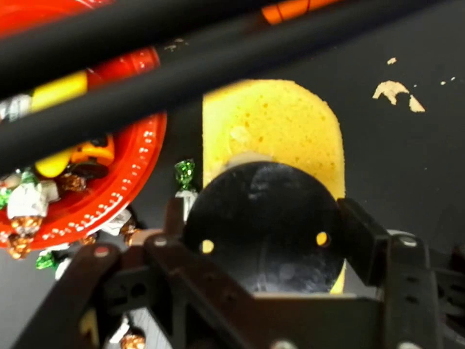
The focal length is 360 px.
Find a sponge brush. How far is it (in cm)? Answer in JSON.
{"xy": [277, 126], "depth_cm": 16.8}
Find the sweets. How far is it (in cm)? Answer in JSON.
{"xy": [185, 173], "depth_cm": 26.2}
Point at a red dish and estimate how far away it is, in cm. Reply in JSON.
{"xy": [142, 155], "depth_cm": 21.7}
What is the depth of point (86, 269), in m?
0.103
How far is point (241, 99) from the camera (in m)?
0.168
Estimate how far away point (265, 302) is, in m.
0.089
